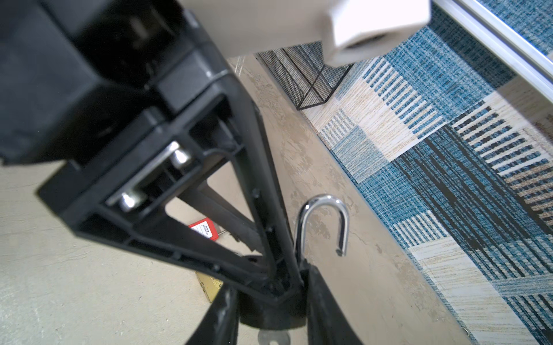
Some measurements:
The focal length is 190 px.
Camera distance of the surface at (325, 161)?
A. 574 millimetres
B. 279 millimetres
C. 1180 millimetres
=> A
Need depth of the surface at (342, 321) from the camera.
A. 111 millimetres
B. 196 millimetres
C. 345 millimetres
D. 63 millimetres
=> D
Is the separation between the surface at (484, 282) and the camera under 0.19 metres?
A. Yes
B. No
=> B
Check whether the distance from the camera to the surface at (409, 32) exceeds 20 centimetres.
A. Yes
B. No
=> B
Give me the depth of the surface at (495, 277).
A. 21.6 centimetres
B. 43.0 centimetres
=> B
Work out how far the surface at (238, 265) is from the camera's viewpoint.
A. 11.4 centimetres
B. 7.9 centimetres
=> B
